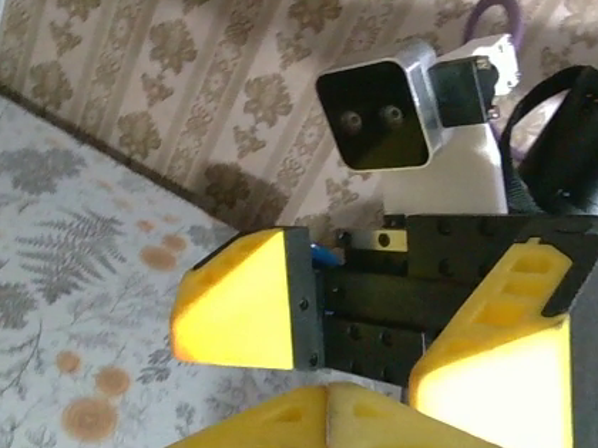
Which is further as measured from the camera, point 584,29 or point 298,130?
point 298,130

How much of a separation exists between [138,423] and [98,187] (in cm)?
32.5

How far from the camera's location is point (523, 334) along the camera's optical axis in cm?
12.1

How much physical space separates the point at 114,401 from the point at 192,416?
0.065m

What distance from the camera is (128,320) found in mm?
523

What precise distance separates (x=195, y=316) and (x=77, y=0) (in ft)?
2.185

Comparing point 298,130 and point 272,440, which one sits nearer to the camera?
point 272,440

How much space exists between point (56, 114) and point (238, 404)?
52.3 cm

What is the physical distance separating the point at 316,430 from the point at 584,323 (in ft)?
0.277

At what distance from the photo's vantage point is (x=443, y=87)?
188mm

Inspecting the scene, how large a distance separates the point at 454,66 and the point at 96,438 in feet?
1.223

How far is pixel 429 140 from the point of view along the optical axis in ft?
0.624

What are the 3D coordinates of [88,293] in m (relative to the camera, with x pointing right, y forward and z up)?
(-0.197, 0.527, -0.065)

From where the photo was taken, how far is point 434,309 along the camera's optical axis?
8.00 inches

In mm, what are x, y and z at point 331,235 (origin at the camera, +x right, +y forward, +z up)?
(45, 769, -16)

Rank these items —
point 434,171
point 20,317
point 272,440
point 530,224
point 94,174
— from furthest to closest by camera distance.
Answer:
point 94,174
point 20,317
point 434,171
point 530,224
point 272,440

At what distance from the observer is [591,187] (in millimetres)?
231

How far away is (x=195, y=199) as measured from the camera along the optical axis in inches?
31.35

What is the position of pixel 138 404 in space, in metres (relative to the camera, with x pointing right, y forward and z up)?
(-0.129, 0.455, -0.146)

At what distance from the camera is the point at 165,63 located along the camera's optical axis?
2.380 feet

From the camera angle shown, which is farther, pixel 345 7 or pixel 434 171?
pixel 345 7

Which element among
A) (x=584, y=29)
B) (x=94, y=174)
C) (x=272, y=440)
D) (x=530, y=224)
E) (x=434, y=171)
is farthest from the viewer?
(x=94, y=174)

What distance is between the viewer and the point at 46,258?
1.765 feet
